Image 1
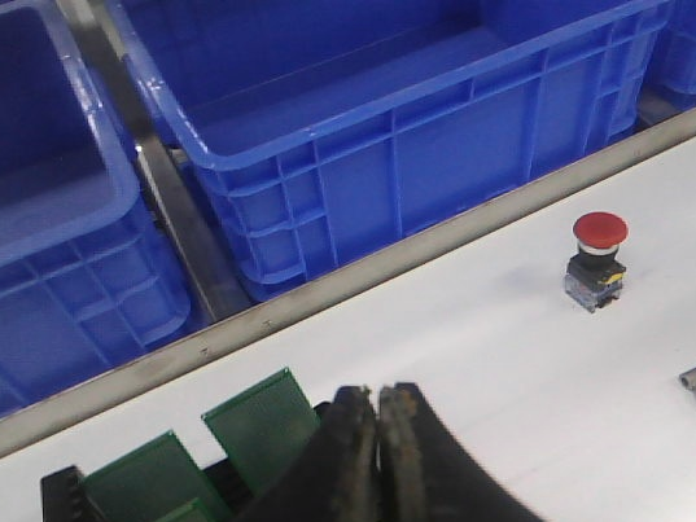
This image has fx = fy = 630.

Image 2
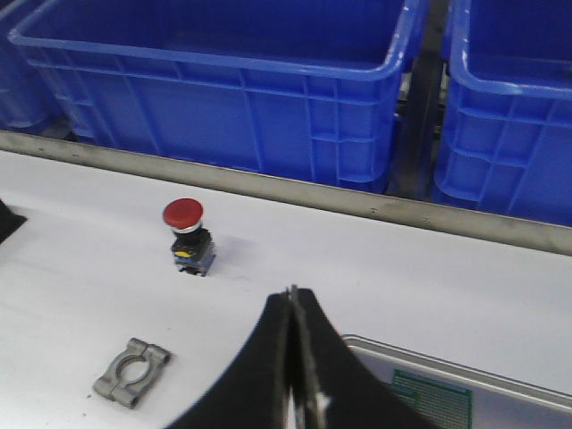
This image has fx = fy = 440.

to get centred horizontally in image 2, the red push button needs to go right.
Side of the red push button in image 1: right.
